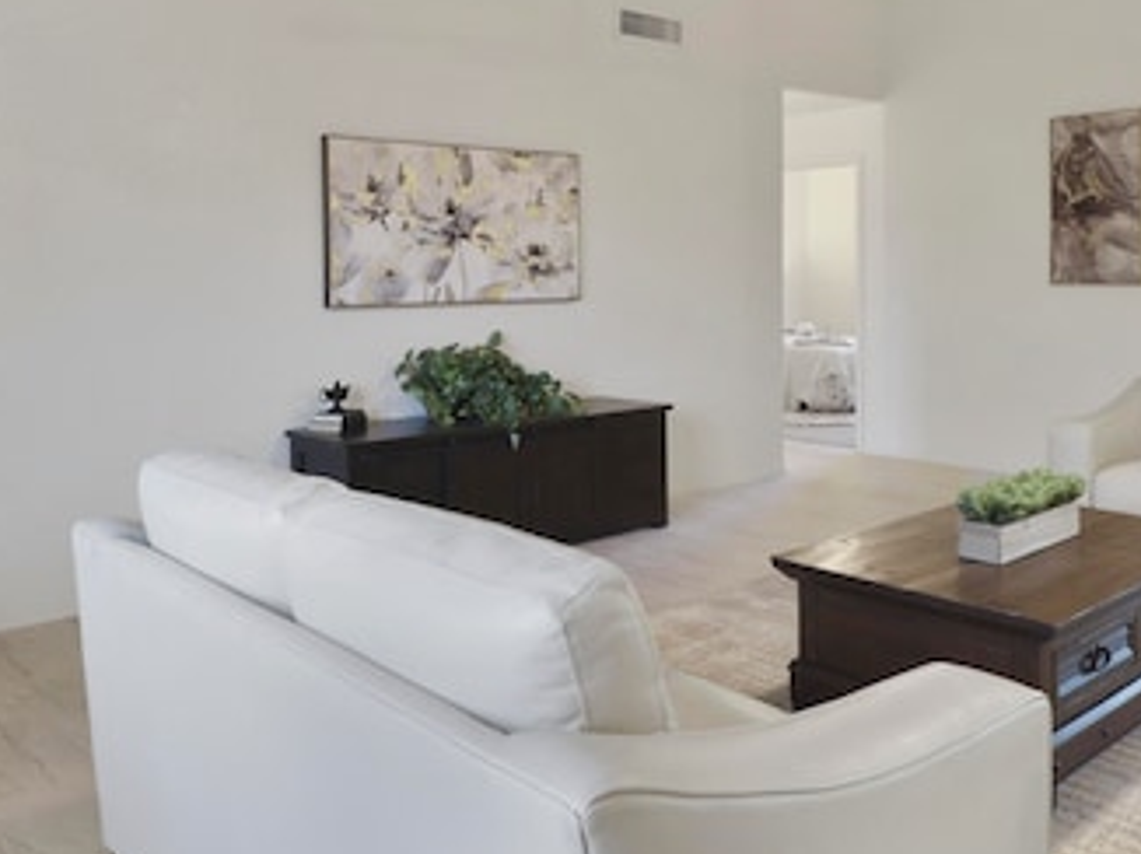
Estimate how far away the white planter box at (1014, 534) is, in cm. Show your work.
Opposite edges: (957, 545), (1081, 527)
Actual span ≈ 32.8 cm
Span in pixels = √((1081 - 957)² + (545 - 527)²) = 125 px
Focal length ≈ 1110 px
Distance = focal length · actual span / span in pixels = 1110 · 32.8 / 125 = 291.3 cm
